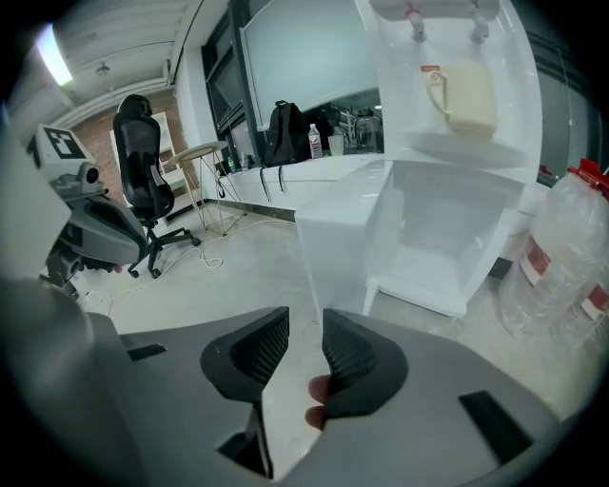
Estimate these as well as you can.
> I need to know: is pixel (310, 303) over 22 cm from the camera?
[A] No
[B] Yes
B
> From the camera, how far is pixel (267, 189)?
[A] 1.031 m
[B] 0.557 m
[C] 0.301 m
A
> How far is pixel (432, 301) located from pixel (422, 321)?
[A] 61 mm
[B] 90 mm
A
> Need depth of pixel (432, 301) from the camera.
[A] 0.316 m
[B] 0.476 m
A
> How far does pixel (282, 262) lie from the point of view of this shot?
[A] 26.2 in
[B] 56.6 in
A
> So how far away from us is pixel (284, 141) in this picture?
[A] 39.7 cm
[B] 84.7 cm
B
